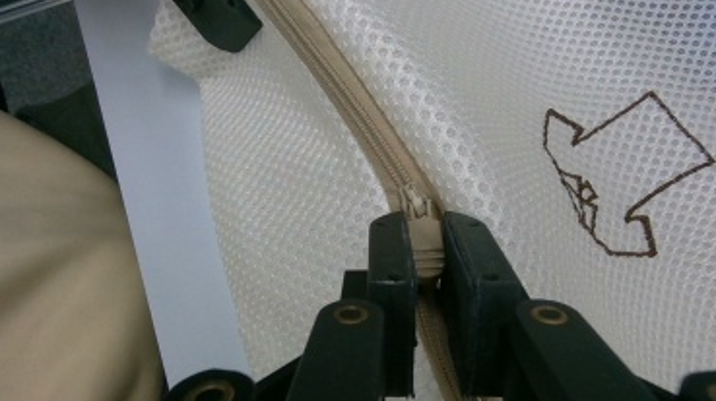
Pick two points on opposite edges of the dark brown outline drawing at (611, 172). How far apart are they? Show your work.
Actual size ≈ 5.2 cm
Edge pixels: (575, 207), (674, 115)
Size in pixels = √((674 − 575)² + (207 − 115)²) = 135 px
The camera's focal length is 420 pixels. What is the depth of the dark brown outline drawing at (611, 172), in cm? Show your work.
Depth = focal length × actual size / size in pixels = 420 × 5.2 / 135 = 16.2 cm
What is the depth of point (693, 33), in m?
0.162
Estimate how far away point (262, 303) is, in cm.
12.5
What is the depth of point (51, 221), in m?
0.227
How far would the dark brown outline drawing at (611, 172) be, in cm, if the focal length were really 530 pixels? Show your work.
Depth = focal length × actual size / size in pixels = 530 × 5.2 / 135 = 20.4 cm
